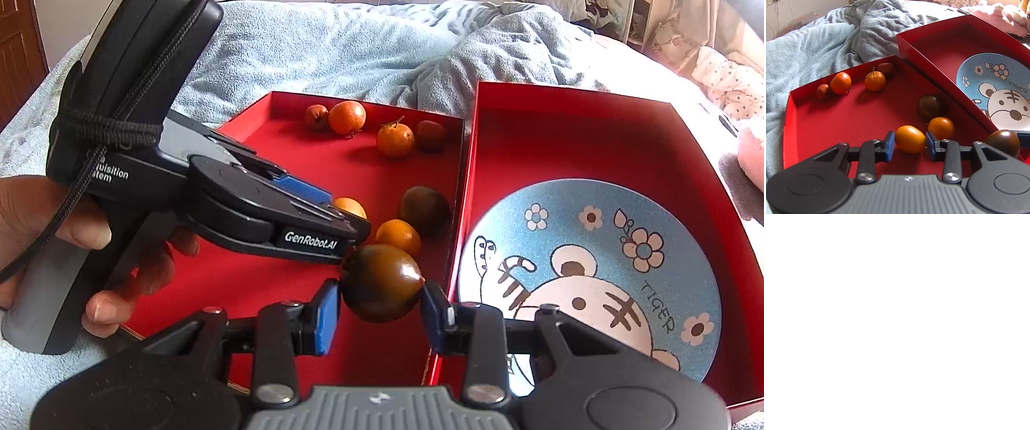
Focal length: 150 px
What's the range from the camera to the spot at (788, 99)? (in inches) No need to be exact. Just the number.
=> 9
What distance separates the shallow red tray at (827, 115) from the camera? (in inches) No need to be exact. Just the number.
=> 9
Compared to the spot at (812, 88), how much farther from the lens is the spot at (880, 38)? (in inches) No need to be exact. Just the number.
=> 3
Tell me the distance between the spot at (880, 38) and the yellow-orange fruit at (910, 139). (in inches) No need to be exact. Just the number.
=> 11
Give an estimate of the distance between the shallow red tray at (827, 115) and the spot at (812, 88). (in inches) No need to be exact. Just the number.
=> 3
Which one's further back, the yellow-orange fruit at (910, 139) or the spot at (790, 138)?
=> spot at (790, 138)
how far the spot at (788, 99) from the spot at (877, 121)
(in inches) No need to be exact. Just the number.
=> 7
